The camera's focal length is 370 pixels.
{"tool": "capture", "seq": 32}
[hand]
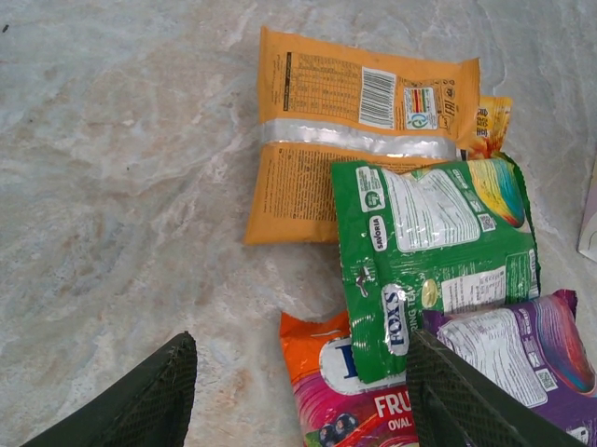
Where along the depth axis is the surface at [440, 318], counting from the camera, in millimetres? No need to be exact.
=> In this image, the depth of the surface at [440, 318] is roughly 217 millimetres.
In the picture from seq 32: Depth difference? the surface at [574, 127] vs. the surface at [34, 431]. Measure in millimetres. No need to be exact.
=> The depth of the surface at [574, 127] exceeds that of the surface at [34, 431] by 173 millimetres.
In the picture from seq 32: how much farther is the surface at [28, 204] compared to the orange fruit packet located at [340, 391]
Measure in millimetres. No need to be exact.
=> The front-to-back separation from the orange fruit packet located at [340, 391] back to the surface at [28, 204] is 44 millimetres.
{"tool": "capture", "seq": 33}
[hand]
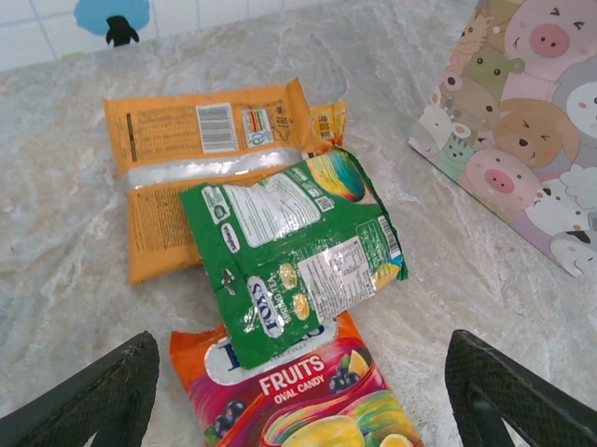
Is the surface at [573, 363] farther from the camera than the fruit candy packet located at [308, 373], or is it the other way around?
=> Between the surface at [573, 363] and the fruit candy packet located at [308, 373], the greater distance from the camera belongs to the surface at [573, 363].
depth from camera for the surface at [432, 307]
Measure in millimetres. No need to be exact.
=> The distance from the camera to the surface at [432, 307] comes out to 305 millimetres.
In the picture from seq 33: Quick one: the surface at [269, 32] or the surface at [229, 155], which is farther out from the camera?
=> Of the pair the surface at [229, 155] and the surface at [269, 32], the one farther out is the surface at [269, 32].
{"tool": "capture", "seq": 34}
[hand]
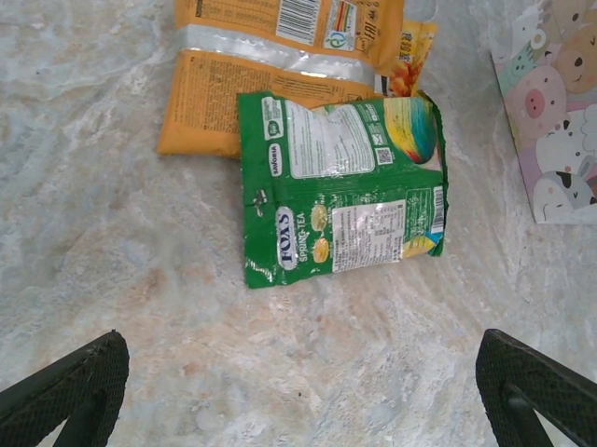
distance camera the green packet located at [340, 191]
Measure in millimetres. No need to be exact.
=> The z-distance from the camera to the green packet located at [340, 191] is 249 millimetres.
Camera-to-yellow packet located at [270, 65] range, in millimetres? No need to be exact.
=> The distance from the camera to the yellow packet located at [270, 65] is 261 millimetres.
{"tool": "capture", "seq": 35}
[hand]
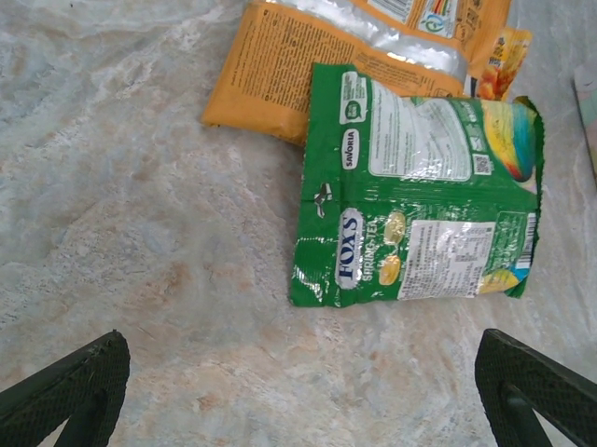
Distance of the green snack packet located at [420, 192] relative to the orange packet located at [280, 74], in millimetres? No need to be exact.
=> distance from the orange packet located at [280, 74] to the green snack packet located at [420, 192] is roughly 102 millimetres
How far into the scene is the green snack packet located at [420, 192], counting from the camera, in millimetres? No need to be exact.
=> From the viewpoint of this photo, the green snack packet located at [420, 192] is 196 millimetres away.
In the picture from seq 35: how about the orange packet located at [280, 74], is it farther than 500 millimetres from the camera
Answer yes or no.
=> No.
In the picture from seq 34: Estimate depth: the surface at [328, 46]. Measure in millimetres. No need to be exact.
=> The z-distance from the camera to the surface at [328, 46] is 275 millimetres.
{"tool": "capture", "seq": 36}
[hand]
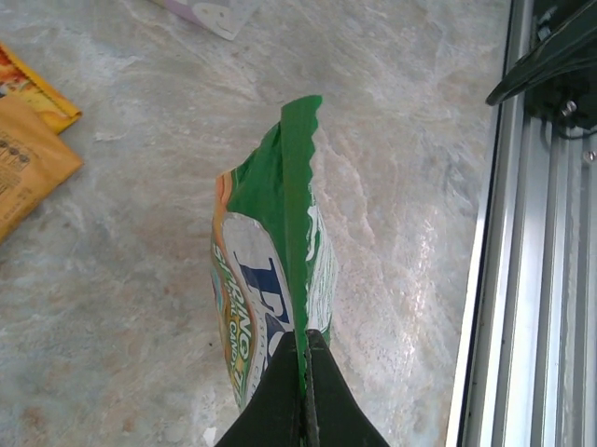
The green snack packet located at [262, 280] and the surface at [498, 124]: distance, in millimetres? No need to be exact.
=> The distance of the green snack packet located at [262, 280] from the surface at [498, 124] is about 328 millimetres.
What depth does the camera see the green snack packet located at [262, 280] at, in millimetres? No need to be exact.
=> From the lens, the green snack packet located at [262, 280] is about 117 millimetres away.
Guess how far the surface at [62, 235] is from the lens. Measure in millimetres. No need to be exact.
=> The camera is separated from the surface at [62, 235] by 277 millimetres.
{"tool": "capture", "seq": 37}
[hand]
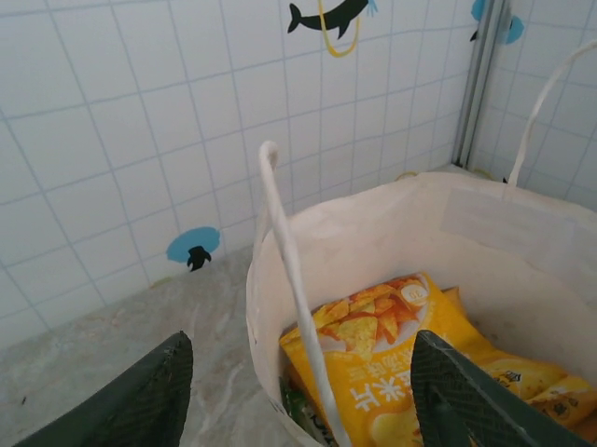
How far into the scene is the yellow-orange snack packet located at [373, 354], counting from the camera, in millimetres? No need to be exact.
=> The photo places the yellow-orange snack packet located at [373, 354] at a depth of 241 millimetres.
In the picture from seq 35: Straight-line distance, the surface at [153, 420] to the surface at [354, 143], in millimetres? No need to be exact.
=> The Euclidean distance from the surface at [153, 420] to the surface at [354, 143] measures 166 millimetres.
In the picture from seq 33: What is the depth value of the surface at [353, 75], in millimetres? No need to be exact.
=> Judging by eye, the surface at [353, 75] is 474 millimetres from the camera.
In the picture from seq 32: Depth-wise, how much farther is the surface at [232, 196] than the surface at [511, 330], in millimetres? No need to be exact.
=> The surface at [232, 196] is more remote from the camera than the surface at [511, 330] by 60 millimetres.
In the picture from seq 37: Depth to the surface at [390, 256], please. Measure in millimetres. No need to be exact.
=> In camera coordinates, the surface at [390, 256] has a depth of 288 millimetres.
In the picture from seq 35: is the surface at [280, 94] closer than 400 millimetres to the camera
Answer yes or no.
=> Yes.
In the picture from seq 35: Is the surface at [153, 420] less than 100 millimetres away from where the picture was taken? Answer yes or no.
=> No.
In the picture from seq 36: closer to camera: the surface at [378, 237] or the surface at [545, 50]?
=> Of the surface at [378, 237] and the surface at [545, 50], the shallower in depth is the surface at [545, 50].
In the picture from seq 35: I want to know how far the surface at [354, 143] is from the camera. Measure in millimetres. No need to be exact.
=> The surface at [354, 143] lies at roughly 197 millimetres from the camera.
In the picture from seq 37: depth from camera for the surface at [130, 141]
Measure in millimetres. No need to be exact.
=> The surface at [130, 141] is at a depth of 467 millimetres.
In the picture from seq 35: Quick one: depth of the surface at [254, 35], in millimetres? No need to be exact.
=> Relative to the camera, the surface at [254, 35] sits at a depth of 202 millimetres.
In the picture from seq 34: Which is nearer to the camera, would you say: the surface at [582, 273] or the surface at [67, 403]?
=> In the comparison between the surface at [582, 273] and the surface at [67, 403], the closer to the camera is the surface at [67, 403].
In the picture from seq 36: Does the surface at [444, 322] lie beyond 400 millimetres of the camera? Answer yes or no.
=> No.
